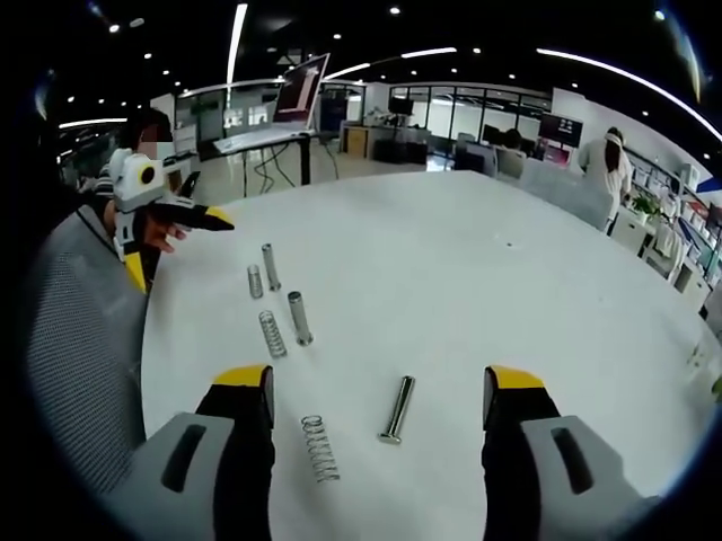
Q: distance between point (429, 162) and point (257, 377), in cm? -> 516.8
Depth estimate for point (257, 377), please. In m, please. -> 0.074
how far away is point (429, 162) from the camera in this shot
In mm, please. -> 4564
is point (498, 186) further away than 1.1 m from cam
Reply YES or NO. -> NO.
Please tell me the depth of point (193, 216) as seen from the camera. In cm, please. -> 24.8
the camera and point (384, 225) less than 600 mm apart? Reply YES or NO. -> YES.
